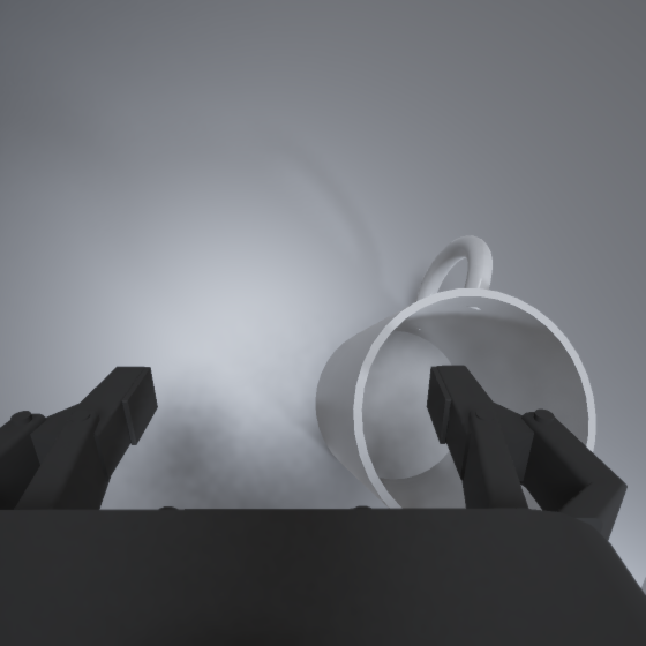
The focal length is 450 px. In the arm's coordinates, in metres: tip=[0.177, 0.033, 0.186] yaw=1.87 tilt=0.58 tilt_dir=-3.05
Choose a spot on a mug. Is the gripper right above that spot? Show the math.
Mug: pixel (400, 372)
Going straight down, the gripper lands at: (277, 386)
Gap right in the picture ≈ 0.073 m
Gap up in the picture ≈ 0.009 m
Picture right, in the arm's axes = (cos(yaw), sin(yaw)) = (cos(1.87), sin(1.87)) = (-0.295, 0.956)
Picture up, in the arm's axes = (-sin(yaw), cos(yaw)) = (-0.956, -0.295)
Move = gap right · picture right + gap up · picture up = 0.073 · (-0.295, 0.956) + 0.009 · (-0.956, -0.295) = (-0.030, 0.067) m
Target = tip + move = (0.177, 0.033) + (-0.030, 0.067) = (0.147, 0.100) m
Distance to move = √((-0.030)² + 0.067²) = 0.073 m
Lined up (within 0.02 m)? 0.073 ≥ 0.02, so no
